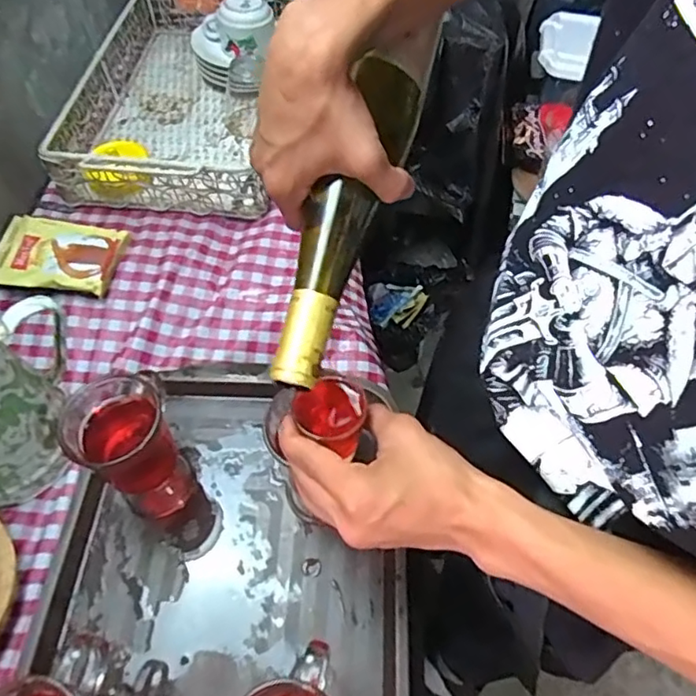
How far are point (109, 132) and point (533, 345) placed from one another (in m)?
0.689

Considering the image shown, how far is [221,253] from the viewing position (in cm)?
69.2

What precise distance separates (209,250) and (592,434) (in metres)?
0.516

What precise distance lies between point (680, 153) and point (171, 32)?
897mm

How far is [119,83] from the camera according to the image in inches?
32.56

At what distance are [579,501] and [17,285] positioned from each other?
0.582 metres

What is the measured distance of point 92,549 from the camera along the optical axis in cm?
54.7

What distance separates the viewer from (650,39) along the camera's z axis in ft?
0.770

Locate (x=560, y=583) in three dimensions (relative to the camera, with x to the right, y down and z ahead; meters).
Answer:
(0.115, 0.124, 0.317)

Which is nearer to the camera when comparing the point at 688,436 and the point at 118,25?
the point at 688,436

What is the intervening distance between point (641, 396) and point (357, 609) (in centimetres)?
34.6

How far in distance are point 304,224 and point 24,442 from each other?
1.072ft

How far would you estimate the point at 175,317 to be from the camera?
0.645m

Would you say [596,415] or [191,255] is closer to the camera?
[596,415]

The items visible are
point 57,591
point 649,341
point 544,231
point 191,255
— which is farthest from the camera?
point 191,255

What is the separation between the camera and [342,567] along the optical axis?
0.542 metres

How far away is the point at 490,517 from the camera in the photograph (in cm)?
33.2

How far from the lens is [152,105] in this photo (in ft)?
2.668

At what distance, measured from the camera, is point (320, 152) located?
33.8cm

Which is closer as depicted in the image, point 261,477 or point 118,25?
point 261,477

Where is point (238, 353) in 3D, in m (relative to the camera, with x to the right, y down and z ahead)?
(-0.117, 0.002, 0.635)

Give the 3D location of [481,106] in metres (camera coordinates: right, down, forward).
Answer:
(0.242, -0.438, 0.999)

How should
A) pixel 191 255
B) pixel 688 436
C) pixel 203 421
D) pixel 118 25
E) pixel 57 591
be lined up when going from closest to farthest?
pixel 688 436 → pixel 57 591 → pixel 203 421 → pixel 191 255 → pixel 118 25
